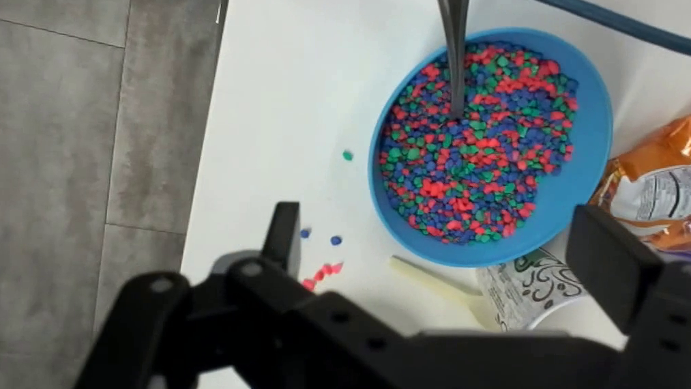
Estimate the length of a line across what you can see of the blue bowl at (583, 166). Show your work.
Real size ~ 17.3 cm
Edge pixels: (408, 250), (569, 44)
Size in pixels = sqrt((569 - 408)**2 + (250 - 44)**2) = 261 px
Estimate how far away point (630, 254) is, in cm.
12.7
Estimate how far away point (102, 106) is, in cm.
120.3
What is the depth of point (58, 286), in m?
1.382
